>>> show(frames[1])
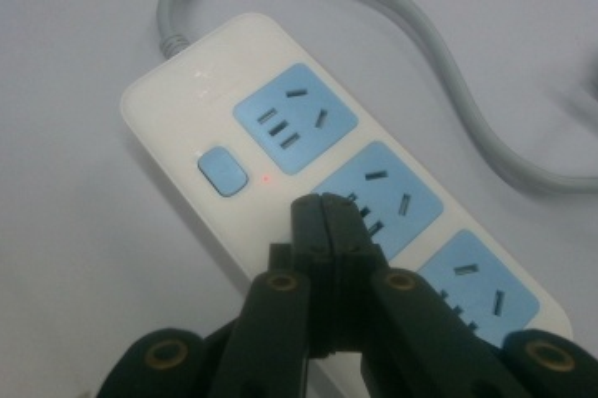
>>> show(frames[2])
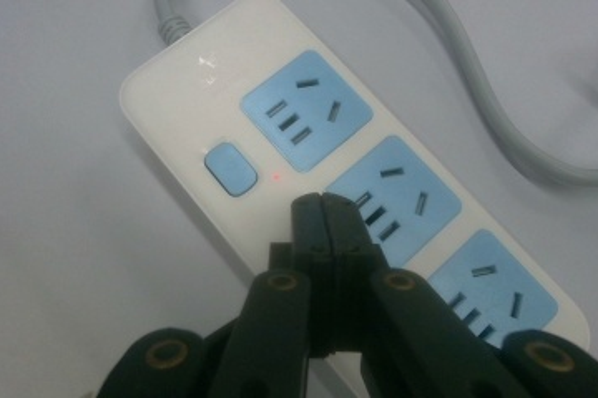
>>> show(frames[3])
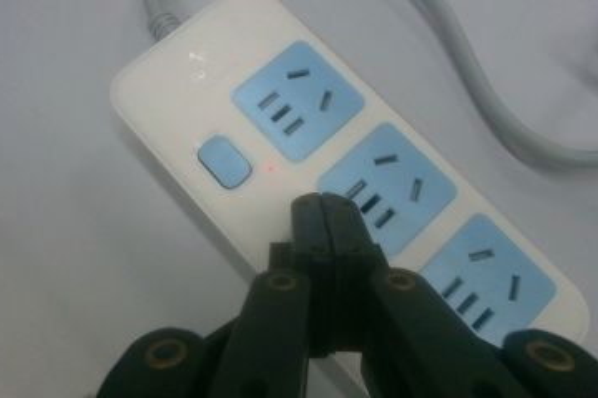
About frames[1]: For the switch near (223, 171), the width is 1.1 centimeters.
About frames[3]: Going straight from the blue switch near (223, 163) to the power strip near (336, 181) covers 3.7 centimeters.
